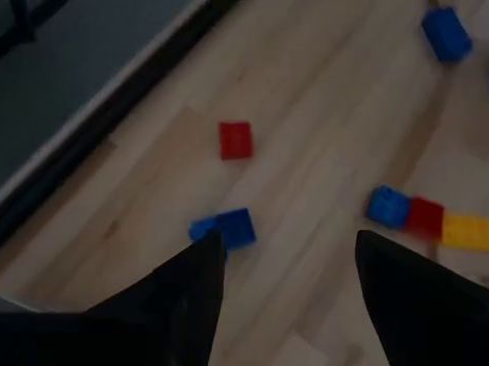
direction to move the small red brick at column 235, row 130 to reach the yellow brick at column 473, row 233, left or right: right
The correct sideways move for the gripper to avoid the small blue brick at column 388, row 209 is to the left.
Looking at the image, the small red brick at column 235, row 130 is positioned relative to the small blue brick at column 388, row 209 in this vertical direction: up.
Along the image's vertical axis, the yellow brick at column 473, row 233 is displaced from the small red brick at column 235, row 130 in this direction: down.
